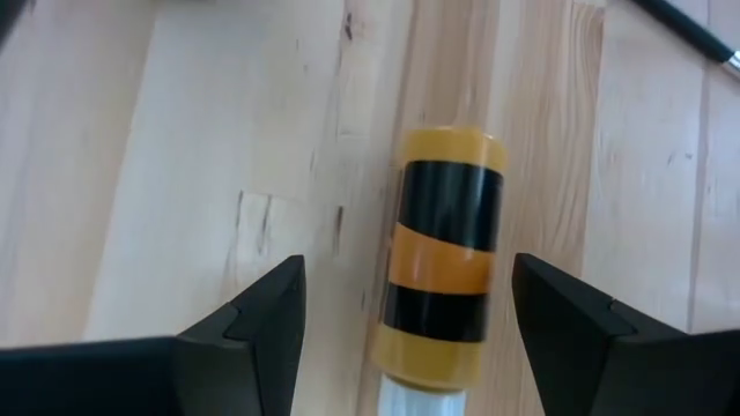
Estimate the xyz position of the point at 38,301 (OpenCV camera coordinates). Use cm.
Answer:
(-11.4, 3.1, 12.7)

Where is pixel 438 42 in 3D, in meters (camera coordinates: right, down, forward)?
(0.026, -0.066, 0.145)

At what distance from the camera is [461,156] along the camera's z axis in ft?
0.35

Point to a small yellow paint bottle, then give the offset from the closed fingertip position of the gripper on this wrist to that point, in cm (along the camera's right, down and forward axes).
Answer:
(445, 277), offset (1.0, -0.1, -0.6)

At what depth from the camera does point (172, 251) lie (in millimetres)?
131

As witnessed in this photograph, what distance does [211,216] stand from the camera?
0.13 meters

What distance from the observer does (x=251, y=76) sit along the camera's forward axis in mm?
139

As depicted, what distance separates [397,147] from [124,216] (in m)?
0.10

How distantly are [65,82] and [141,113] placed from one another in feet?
0.10

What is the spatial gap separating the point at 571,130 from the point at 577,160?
0.039 feet

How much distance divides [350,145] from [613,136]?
10.2cm

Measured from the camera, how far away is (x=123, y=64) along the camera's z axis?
13.6cm

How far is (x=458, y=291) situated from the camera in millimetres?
104

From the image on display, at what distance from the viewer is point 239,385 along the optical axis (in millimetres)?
62

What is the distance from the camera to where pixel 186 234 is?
13.2cm
